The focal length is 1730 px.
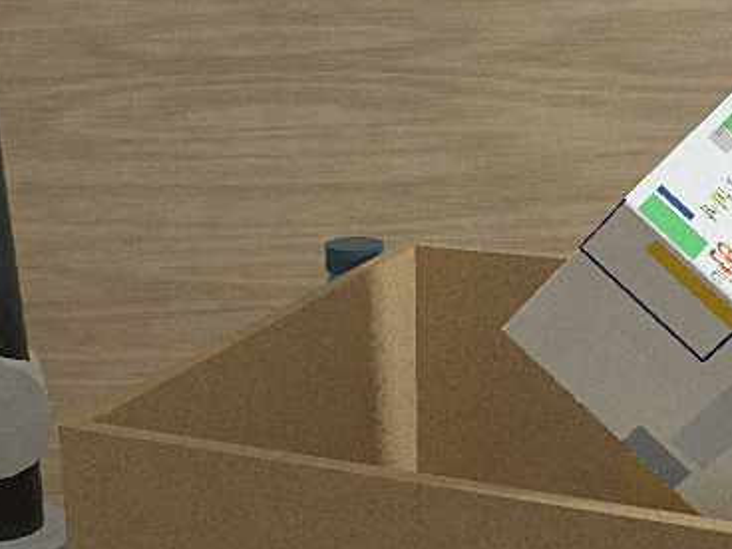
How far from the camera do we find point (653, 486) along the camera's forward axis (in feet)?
2.059

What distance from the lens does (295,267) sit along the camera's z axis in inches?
48.82

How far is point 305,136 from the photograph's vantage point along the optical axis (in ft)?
3.990

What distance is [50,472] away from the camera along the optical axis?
128.6 cm

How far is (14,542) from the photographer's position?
0.843 meters
